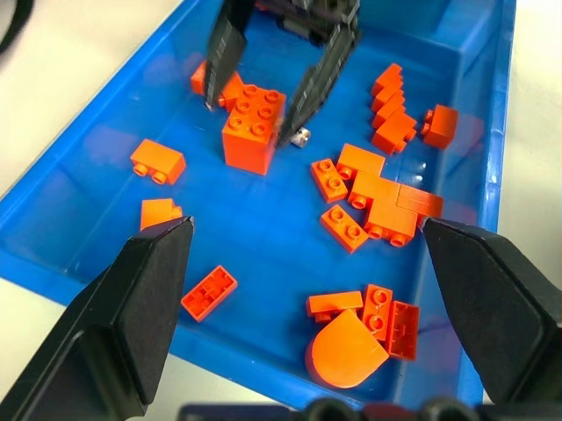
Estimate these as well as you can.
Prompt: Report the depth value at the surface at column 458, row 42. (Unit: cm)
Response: 30.5 centimeters

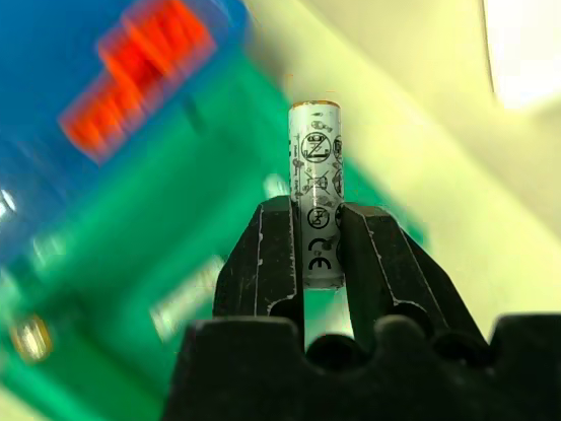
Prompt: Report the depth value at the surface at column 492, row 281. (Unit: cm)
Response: 24.0 centimeters

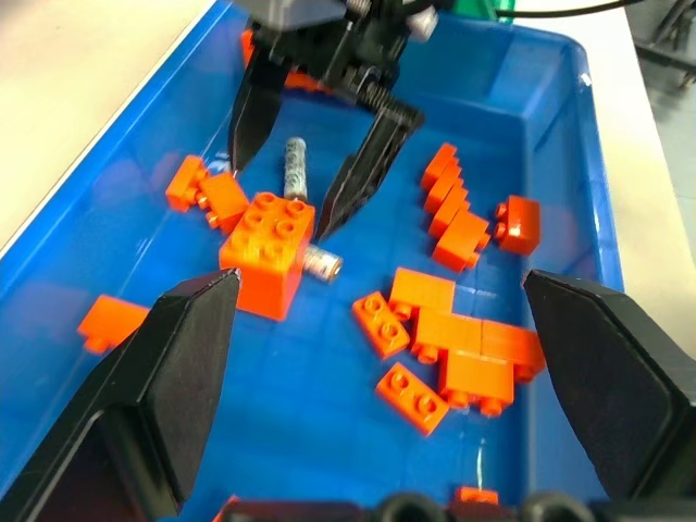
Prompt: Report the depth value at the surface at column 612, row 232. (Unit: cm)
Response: 17.8 centimeters

